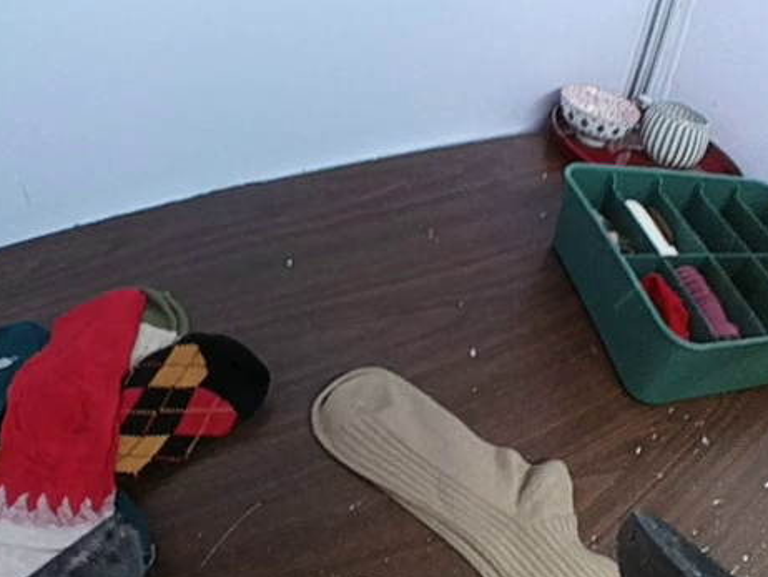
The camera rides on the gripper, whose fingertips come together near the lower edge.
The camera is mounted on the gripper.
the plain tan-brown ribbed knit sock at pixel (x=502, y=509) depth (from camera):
0.330 m.
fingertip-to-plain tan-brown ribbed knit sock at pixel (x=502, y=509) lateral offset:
Right by 0.077 m.
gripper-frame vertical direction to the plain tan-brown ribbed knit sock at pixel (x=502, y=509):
Down.
